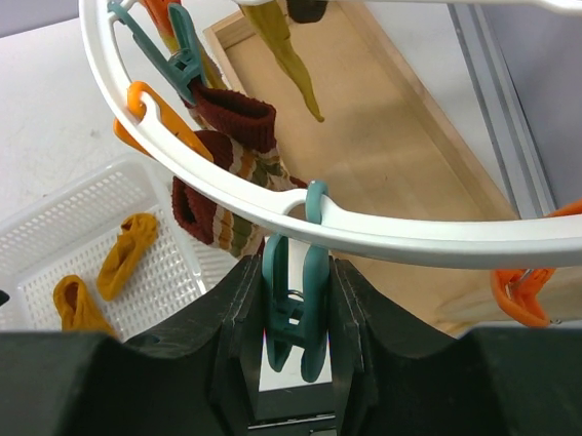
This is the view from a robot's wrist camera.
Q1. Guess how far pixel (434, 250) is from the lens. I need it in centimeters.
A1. 9.7cm

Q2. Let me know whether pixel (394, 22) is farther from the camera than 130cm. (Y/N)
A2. N

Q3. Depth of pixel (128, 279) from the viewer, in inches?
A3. 23.9in

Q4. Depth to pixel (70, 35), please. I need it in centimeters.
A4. 75.8cm

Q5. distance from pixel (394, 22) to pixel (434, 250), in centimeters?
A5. 65.3cm

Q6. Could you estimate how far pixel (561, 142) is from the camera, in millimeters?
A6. 529mm

